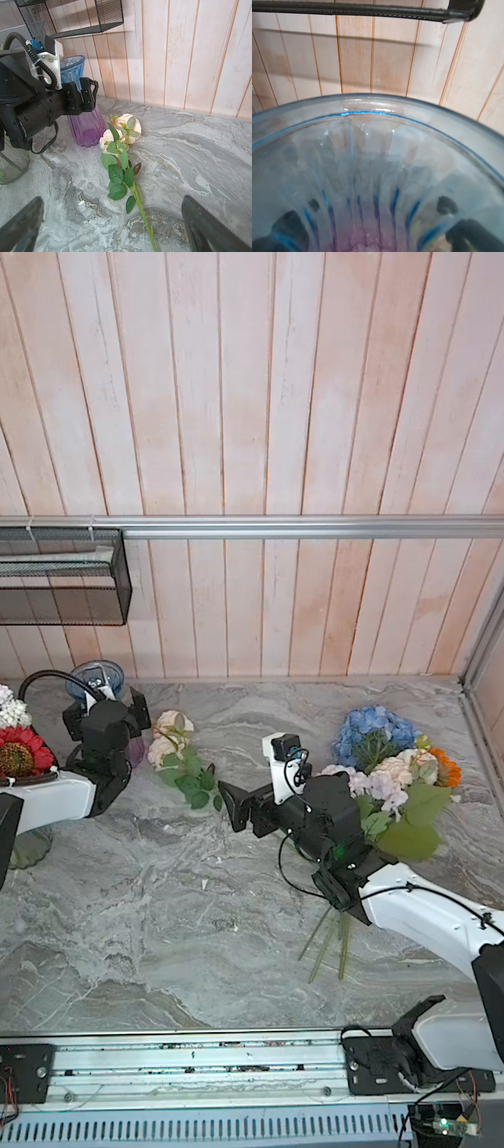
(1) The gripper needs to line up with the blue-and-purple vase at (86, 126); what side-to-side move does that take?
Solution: 6.3 cm left, roughly.
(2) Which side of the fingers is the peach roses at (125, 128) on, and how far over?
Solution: It's 4.1 cm right.
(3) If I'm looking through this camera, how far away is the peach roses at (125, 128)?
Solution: It's 38.6 cm away.
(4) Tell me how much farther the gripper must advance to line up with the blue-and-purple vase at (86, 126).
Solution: Estimated 27.2 cm.
